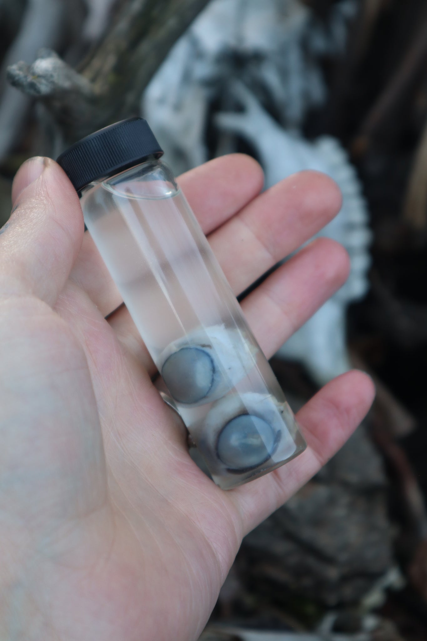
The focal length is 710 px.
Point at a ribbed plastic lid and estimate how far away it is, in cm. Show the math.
Position in the image: (109, 151)
Endpoints: (64, 170), (152, 133)
Apparent size = √((152 - 64)² + (170 - 133)²) = 95 px
Real size ≈ 2.5 cm
Depth = focal length × real size / apparent size = 710 × 2.5 / 95 = 18.7 cm
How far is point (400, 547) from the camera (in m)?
0.29
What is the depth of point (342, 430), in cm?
23.0
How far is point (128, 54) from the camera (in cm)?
22.9
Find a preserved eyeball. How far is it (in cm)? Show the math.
Position in the image: (244, 433)
Endpoints: (198, 447), (282, 420)
Apparent size = √((282 - 198)² + (447 - 420)²) = 88 px
Real size ≈ 2.4 cm
Depth = focal length × real size / apparent size = 710 × 2.4 / 88 = 19.4 cm
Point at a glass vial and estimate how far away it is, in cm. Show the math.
Position in the image: (181, 303)
Endpoints: (99, 131), (266, 472)
Apparent size = √((266 - 99)² + (472 - 131)²) = 380 px
Real size ≈ 10.4 cm
Depth = focal length × real size / apparent size = 710 × 10.4 / 380 = 19.4 cm
